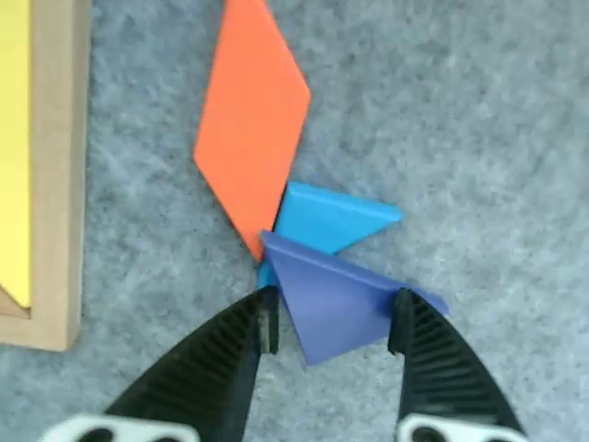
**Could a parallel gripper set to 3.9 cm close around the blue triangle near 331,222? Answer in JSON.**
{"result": true}

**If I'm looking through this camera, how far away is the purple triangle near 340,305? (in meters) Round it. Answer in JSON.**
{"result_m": 0.12}

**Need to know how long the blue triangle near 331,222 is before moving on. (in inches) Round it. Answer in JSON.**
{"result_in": 1}

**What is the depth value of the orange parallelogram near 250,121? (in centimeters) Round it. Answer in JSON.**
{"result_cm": 11}

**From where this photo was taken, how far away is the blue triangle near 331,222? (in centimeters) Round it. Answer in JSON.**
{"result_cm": 11}

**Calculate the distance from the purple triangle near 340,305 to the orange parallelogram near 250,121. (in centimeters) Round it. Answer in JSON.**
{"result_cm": 6}

